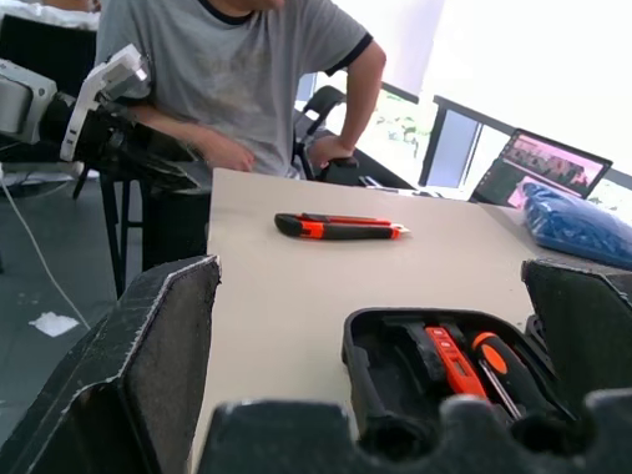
<question>From the camera, how far is the spot at [572, 176]? Roughly is fine. Reply in plain English.</question>
<answer>The range from the camera to the spot at [572, 176] is 0.94 m.</answer>
<question>For this image, determine the depth of the seated person at [241, 48]. Roughly is fine. Reply in plain English.</question>
<answer>The seated person at [241, 48] lies at roughly 0.92 m from the camera.</answer>
<question>I need the actual distance from the spot at [0, 86] to the seated person at [241, 48], not the on-screen one. Roughly is fine. Reply in plain English.</question>
<answer>Straight-line distance, the spot at [0, 86] to the seated person at [241, 48]: 0.57 m.</answer>
<question>Compute the depth of the spot at [328, 341] in camera coordinates. Roughly is fine. Reply in plain English.</question>
<answer>The spot at [328, 341] has a depth from the camera of 0.36 m.</answer>
<question>Okay, how far behind the spot at [242, 327] does the spot at [557, 257] sit? Roughly is fine. Reply in plain English.</question>
<answer>Behind the spot at [242, 327], at a greater camera distance, sits the spot at [557, 257], by 0.25 m.</answer>
<question>closer to camera: the spot at [582, 191] or the spot at [485, 326]? Reply in plain English.</question>
<answer>Between the spot at [582, 191] and the spot at [485, 326], the one more in the foreground is the spot at [485, 326].</answer>
<question>How far would I have to move to get from the spot at [582, 191] to the spot at [557, 257] in a straight line? Roughly is fine. Reply in plain English.</question>
<answer>The Euclidean distance from the spot at [582, 191] to the spot at [557, 257] measures 0.39 m.</answer>
